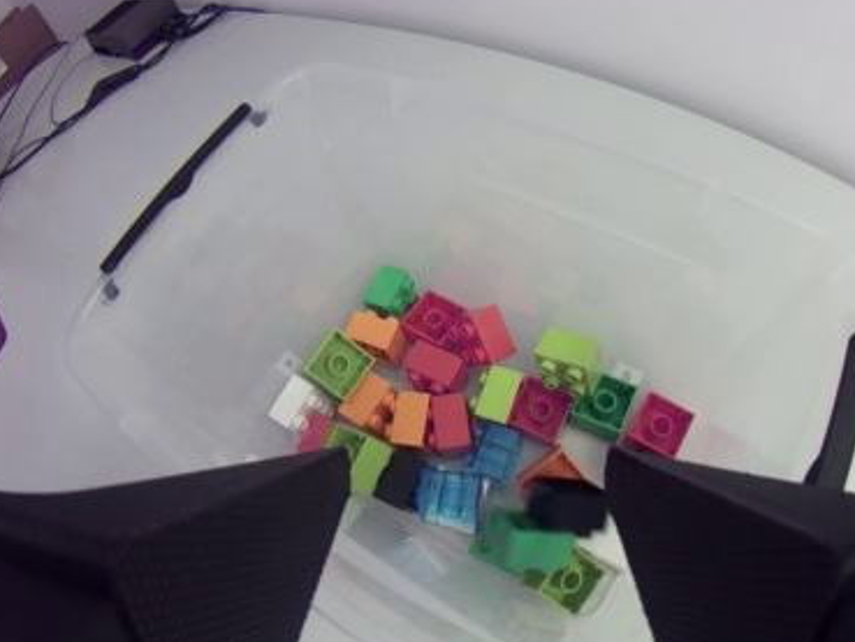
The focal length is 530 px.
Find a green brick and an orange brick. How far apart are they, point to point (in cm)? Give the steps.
Green brick: pixel (337, 365), depth ≈ 30.9 cm
Orange brick: pixel (374, 330), depth ≈ 32.4 cm
Offset in the image plane ≈ 2.9 cm
Depth offset = 32.4 − 30.9 = 1.5 cm
Total distance = √(offset in the image plane² + depth offset²) = √(2.9² + 1.5²) = 3.3 cm
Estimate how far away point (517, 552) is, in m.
0.254
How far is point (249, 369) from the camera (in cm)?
28.8
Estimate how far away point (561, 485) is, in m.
0.265
